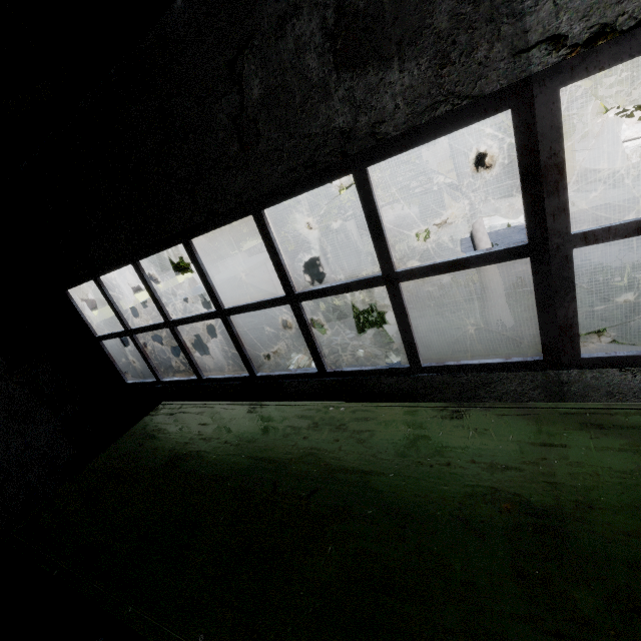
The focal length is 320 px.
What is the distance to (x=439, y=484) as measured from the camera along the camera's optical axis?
2.04m

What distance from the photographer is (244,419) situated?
3535mm

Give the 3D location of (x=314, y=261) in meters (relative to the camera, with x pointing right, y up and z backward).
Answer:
(-0.32, 3.43, -18.78)

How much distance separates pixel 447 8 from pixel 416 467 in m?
3.22

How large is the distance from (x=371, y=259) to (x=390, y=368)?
16.7 meters

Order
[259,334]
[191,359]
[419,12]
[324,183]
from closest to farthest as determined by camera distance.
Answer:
[419,12] < [324,183] < [191,359] < [259,334]

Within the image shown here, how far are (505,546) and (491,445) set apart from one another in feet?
2.16

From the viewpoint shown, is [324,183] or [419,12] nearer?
[419,12]

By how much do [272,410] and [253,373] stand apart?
1716mm

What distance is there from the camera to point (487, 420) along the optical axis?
236 centimetres

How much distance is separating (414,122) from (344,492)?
9.60 feet

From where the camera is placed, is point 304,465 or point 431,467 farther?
point 304,465

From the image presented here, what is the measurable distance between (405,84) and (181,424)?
418cm

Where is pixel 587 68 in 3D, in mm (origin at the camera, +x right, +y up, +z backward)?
(1781, 1681, -2139)

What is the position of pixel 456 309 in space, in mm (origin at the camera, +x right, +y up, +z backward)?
(4479, 347, -10578)

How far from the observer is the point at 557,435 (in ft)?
6.76

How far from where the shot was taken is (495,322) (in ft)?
29.2

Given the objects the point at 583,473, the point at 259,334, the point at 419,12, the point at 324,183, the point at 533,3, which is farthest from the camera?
the point at 259,334

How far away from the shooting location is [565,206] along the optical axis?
99.5 inches

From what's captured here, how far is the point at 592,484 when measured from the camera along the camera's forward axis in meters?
1.73

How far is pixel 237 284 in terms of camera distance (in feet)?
39.3

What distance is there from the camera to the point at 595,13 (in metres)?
1.99

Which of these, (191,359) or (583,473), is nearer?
(583,473)
